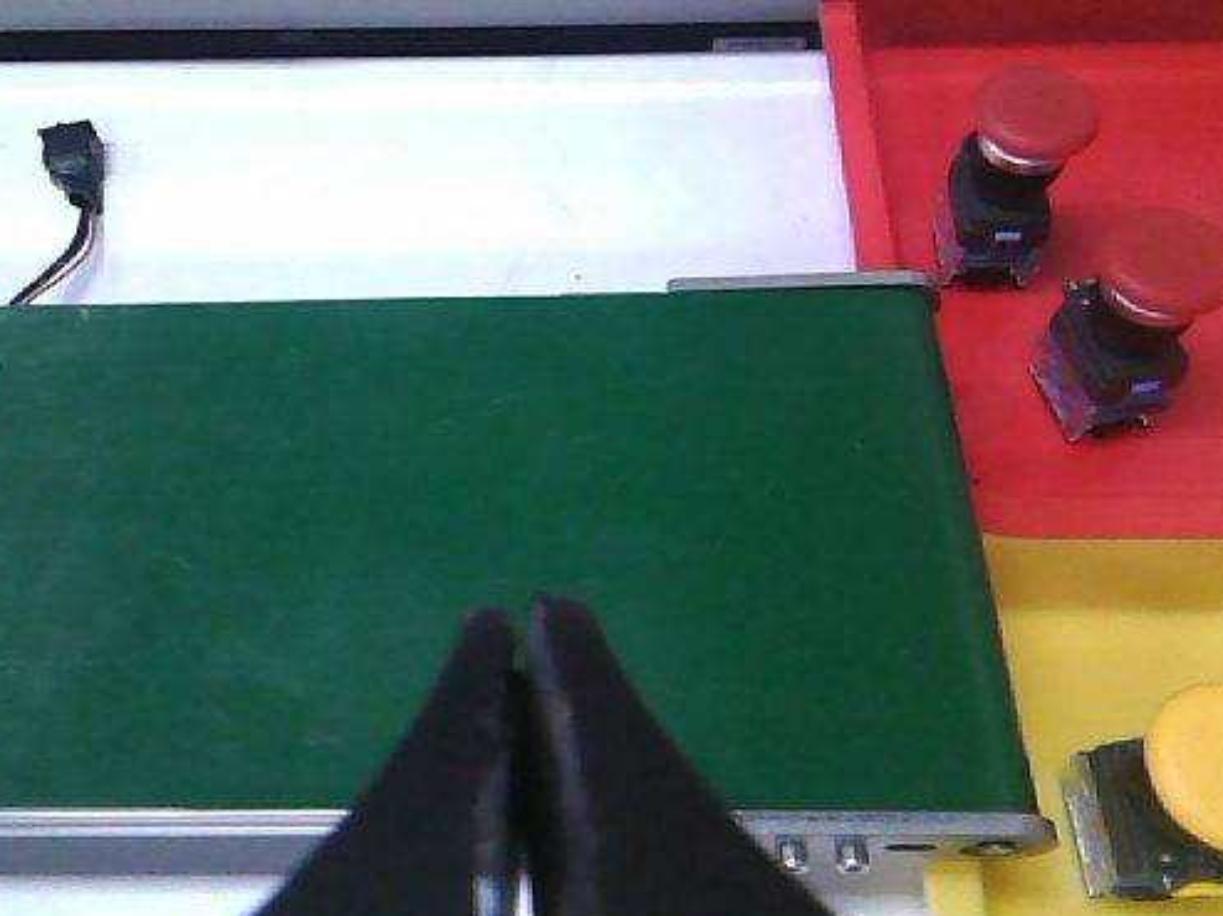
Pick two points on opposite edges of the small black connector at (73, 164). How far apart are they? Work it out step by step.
True size: about 3.4 cm
Edge pixels: (69, 125), (79, 206)
Apparent size = sqrt((79 - 69)^2 + (206 - 125)^2) = 82 px
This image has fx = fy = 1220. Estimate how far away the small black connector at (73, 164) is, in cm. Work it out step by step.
Depth = focal length * true size / apparent size = 1220 * 3.4 / 82 = 50.6 cm
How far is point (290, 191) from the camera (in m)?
0.482
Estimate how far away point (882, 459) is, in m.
0.328
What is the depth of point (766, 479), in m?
0.327
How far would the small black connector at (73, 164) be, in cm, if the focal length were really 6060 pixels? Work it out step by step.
Depth = focal length * true size / apparent size = 6060 * 3.4 / 82 = 251.3 cm
